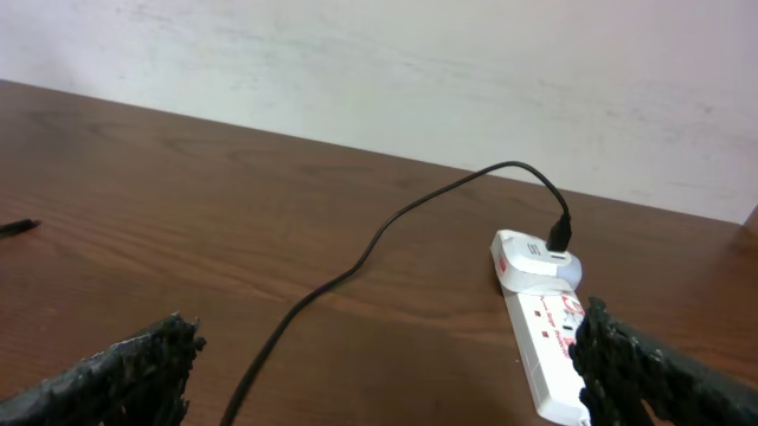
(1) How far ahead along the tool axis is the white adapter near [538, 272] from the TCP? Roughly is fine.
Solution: ~8 inches
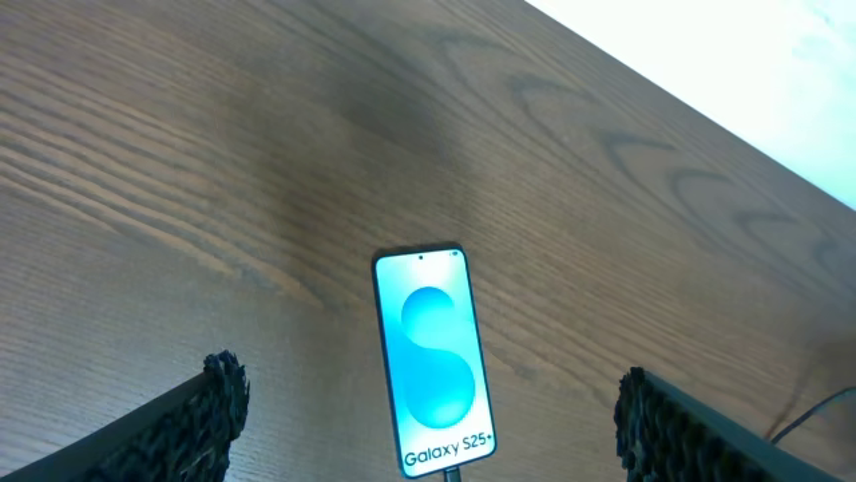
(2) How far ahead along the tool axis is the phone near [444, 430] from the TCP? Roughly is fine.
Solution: ~6 inches
